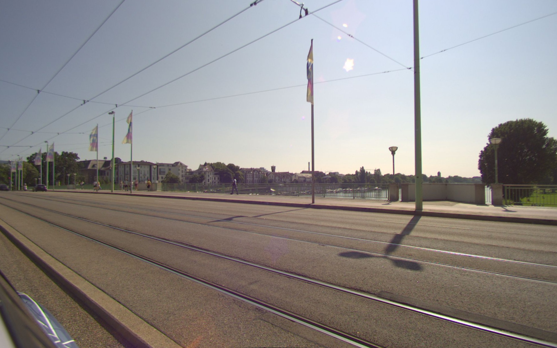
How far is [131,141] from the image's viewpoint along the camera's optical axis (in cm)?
3524

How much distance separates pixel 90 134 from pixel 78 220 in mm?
38768

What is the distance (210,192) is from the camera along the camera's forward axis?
32041mm

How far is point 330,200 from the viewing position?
20095 mm

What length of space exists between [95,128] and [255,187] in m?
30.4

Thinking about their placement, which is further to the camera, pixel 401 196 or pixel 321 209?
pixel 401 196

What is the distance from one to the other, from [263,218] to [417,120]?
350 inches

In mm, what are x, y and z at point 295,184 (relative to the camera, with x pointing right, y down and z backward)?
(1804, 926, -24146)

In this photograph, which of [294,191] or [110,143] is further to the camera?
[110,143]

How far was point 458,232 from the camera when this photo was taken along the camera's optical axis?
27.4 ft

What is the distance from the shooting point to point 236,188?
28.5 metres

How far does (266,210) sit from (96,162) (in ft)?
125

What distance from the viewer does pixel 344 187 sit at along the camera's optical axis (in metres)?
21.2

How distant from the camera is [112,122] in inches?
1551

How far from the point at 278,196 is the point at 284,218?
14.4 meters

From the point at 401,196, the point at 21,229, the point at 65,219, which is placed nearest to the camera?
the point at 21,229

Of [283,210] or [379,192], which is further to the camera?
[379,192]

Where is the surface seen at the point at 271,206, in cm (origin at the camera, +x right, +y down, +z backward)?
(-20, 208, -1870)

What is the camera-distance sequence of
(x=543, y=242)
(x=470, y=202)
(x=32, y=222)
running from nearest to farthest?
(x=543, y=242) → (x=32, y=222) → (x=470, y=202)

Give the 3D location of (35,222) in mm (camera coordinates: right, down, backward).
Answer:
(-8062, 1633, -9772)

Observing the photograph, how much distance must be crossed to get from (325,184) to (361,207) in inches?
294

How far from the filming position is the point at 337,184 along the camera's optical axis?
70.9ft

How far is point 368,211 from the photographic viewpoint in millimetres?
14616
